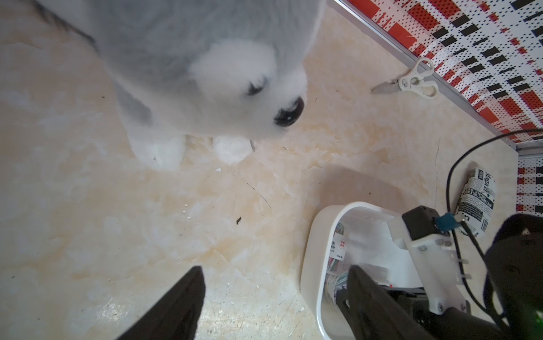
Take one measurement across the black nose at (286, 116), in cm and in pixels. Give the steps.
Physical size ≈ 2.0 cm
Edges: (276, 124), (304, 104)
Size in the image = √((304 - 276)² + (124 - 104)²) = 34 px
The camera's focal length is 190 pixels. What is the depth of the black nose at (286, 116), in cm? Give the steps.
Distance = focal length · physical size / size in the image = 190 · 2.0 / 34 = 11.2 cm
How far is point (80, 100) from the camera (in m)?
0.201
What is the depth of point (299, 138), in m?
0.292
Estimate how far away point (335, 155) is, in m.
0.315
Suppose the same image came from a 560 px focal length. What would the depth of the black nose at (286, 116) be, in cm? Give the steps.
Distance = focal length · physical size / size in the image = 560 · 2.0 / 34 = 32.9 cm
